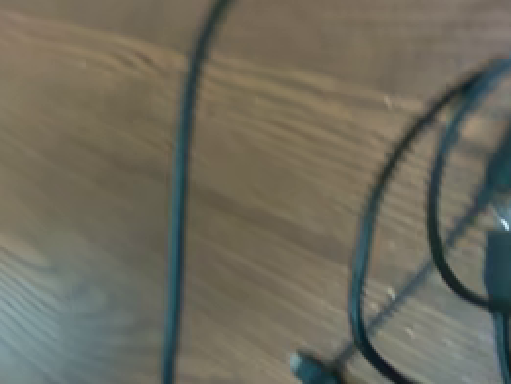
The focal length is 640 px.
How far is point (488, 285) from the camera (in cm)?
26.0
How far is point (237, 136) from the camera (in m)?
0.351
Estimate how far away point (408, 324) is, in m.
0.287
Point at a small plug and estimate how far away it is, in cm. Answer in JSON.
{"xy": [506, 257], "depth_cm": 25.4}
